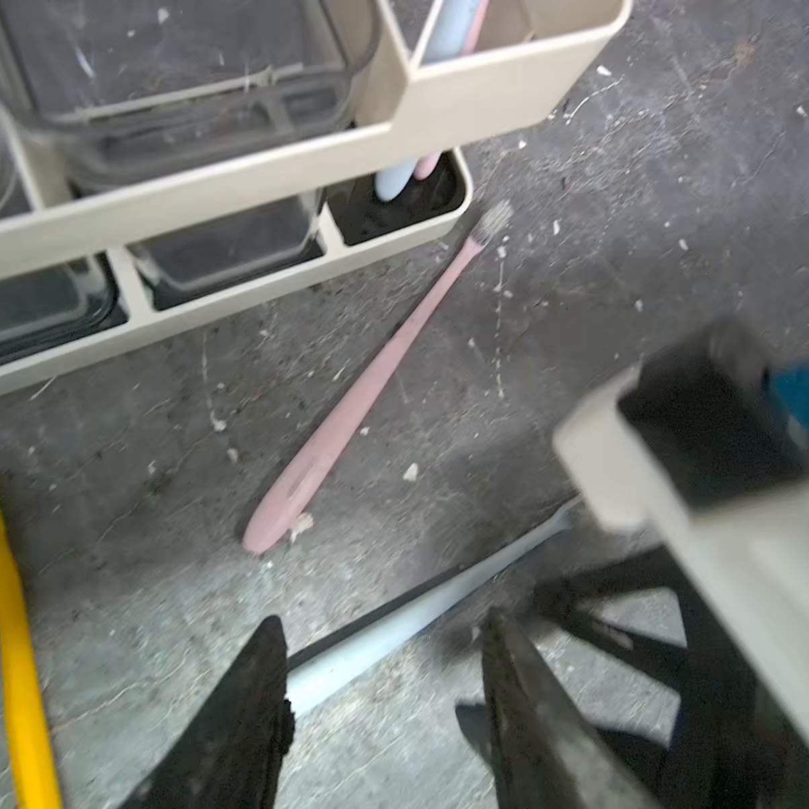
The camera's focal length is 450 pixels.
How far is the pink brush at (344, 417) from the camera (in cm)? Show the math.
Actual size ≈ 18.8 cm
Opposite edges: (250, 552), (491, 207)
Size in the image = √((491 - 250)² + (552 - 207)²) = 421 px
Distance from the camera = focal length · actual size / size in the image = 450 · 18.8 / 421 = 20.1 cm
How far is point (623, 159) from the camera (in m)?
0.260
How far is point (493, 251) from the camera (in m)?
0.229
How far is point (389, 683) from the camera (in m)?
0.190
